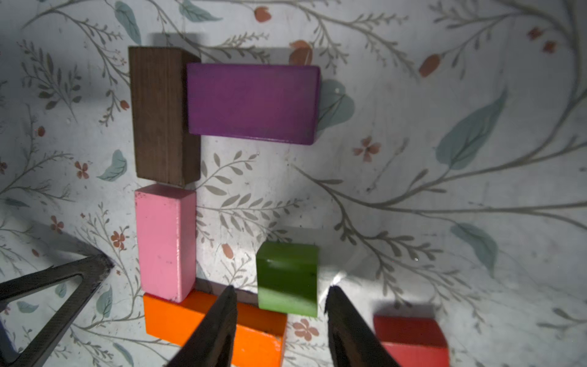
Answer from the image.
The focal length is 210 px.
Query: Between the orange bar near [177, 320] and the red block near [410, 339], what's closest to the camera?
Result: The red block
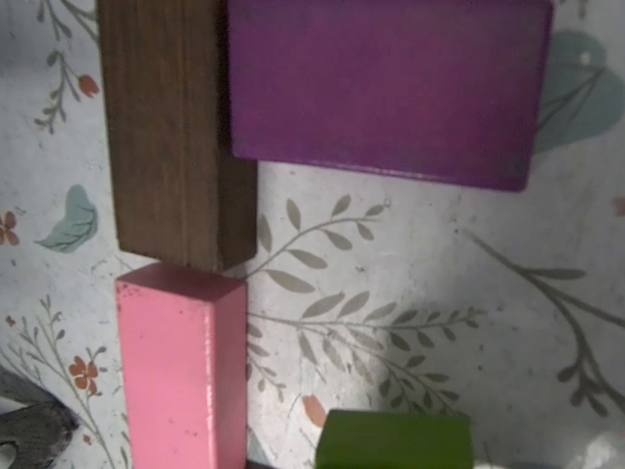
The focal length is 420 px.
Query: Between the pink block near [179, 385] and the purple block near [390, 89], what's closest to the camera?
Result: The purple block
